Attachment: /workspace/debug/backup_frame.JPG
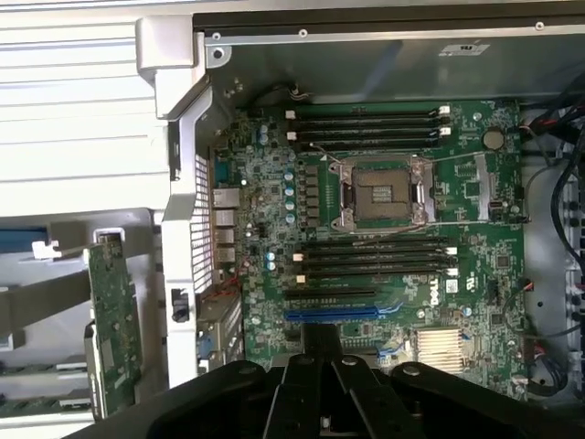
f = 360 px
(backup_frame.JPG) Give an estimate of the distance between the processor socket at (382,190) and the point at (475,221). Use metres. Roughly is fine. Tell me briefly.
~0.10 m

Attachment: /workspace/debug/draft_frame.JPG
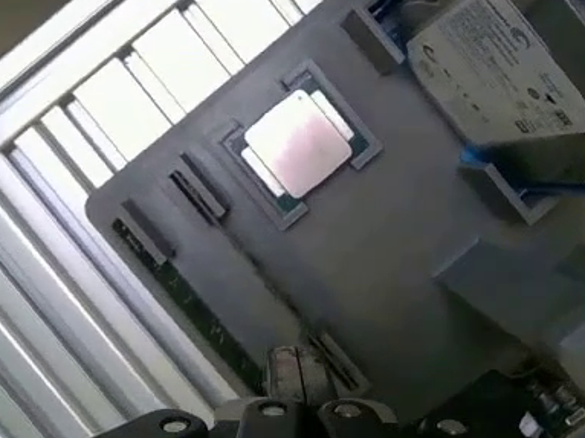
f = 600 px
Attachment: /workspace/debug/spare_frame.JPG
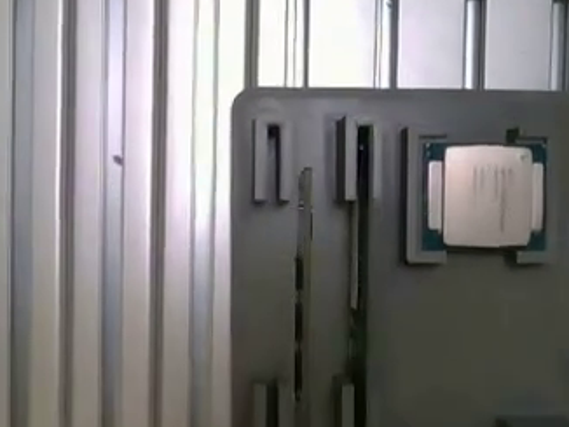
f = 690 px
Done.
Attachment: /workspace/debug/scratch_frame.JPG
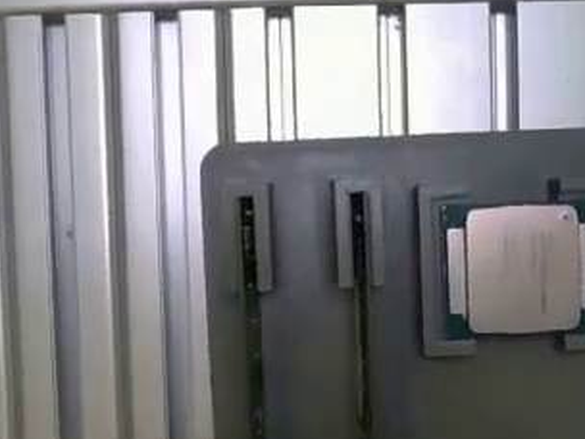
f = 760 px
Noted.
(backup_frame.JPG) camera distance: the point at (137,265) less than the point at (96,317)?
no

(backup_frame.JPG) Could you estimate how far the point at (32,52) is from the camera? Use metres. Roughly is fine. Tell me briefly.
About 0.38 m.

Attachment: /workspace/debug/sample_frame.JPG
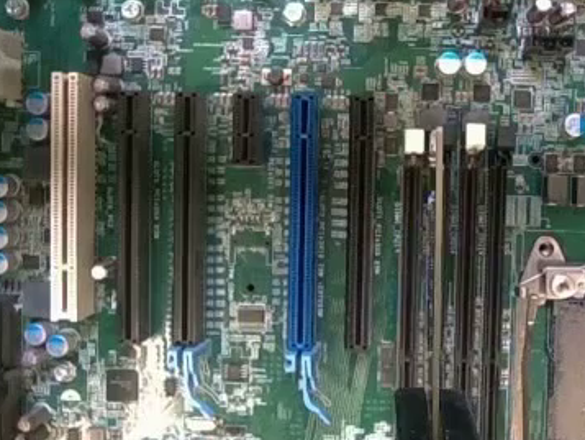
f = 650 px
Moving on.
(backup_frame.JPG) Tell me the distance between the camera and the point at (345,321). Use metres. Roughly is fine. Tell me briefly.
Depth: 0.36 m.

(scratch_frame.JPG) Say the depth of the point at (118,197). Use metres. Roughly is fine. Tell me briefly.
Somewhere near 0.27 m.

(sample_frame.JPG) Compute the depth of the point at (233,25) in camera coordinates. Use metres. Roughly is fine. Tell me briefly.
0.24 m from the camera.

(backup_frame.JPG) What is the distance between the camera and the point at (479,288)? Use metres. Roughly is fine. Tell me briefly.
Looks like 0.36 m.

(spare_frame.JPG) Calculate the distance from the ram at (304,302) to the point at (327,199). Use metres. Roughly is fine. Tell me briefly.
They're about 0.05 m apart.

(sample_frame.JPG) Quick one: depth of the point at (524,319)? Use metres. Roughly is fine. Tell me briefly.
It's about 0.23 m away.

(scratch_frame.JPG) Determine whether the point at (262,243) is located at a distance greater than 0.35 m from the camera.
no

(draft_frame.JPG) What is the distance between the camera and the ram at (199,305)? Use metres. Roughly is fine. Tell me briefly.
Depth: 0.30 m.

